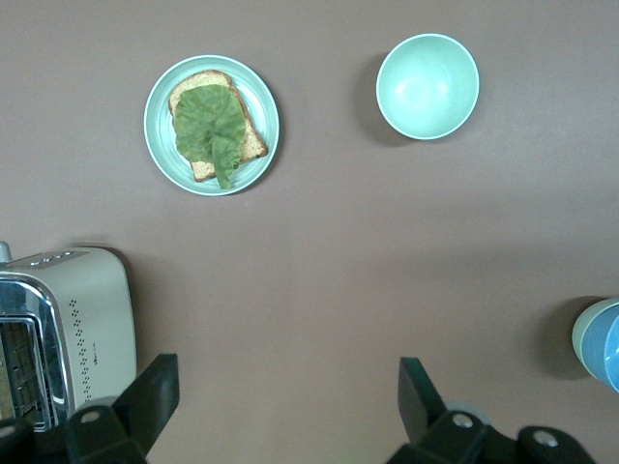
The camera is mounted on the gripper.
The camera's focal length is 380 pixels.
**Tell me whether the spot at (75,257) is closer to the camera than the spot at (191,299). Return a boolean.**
true

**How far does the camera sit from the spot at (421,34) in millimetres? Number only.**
532

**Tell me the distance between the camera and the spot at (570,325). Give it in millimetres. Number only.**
593

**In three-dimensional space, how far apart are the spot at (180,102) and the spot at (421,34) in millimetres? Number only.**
357

